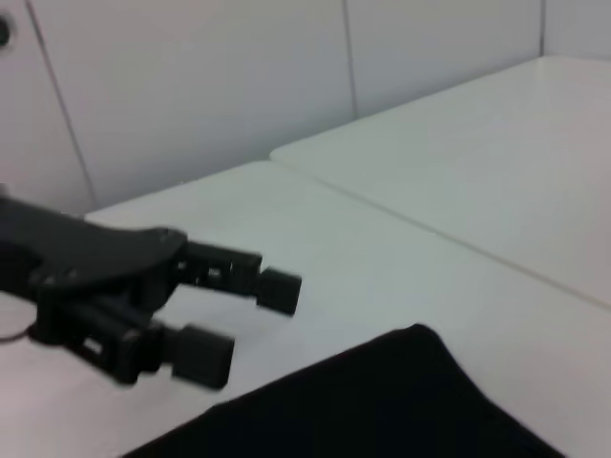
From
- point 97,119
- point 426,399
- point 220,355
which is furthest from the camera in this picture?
point 97,119

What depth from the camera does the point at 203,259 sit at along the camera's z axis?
336 mm

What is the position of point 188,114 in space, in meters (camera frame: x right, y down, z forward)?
(-0.157, -0.149, 0.745)

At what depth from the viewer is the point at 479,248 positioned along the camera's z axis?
0.481 meters

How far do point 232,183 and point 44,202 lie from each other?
9.04 inches

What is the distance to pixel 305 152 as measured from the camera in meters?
0.752

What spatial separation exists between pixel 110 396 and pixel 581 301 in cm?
32.2

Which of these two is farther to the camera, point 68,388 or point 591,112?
point 591,112

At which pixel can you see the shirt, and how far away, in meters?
[382, 405], 0.335 meters

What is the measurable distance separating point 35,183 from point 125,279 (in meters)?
0.483

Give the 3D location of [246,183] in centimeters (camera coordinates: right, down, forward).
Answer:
(-7.6, -5.5, 68.0)

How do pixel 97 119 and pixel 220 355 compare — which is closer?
pixel 220 355

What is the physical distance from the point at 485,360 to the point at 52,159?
55.1 centimetres

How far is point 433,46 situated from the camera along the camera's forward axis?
2.943 ft

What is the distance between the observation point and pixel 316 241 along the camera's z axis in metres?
0.529

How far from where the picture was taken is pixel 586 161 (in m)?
0.606

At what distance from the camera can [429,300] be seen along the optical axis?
1.396 feet

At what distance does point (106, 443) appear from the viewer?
0.341 metres
